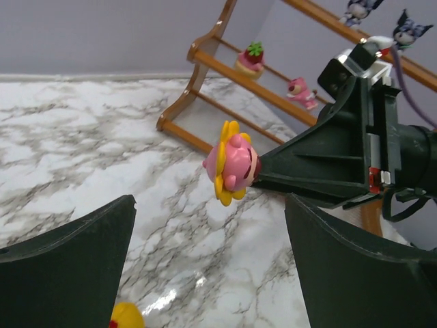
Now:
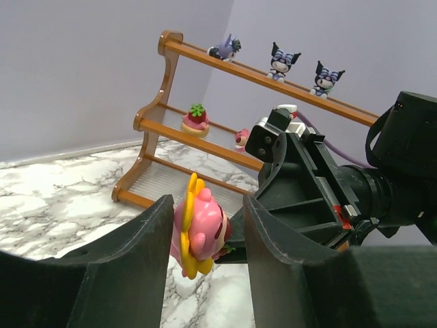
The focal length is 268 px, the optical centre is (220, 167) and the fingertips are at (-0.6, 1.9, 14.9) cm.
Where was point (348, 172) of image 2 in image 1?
[412, 134]
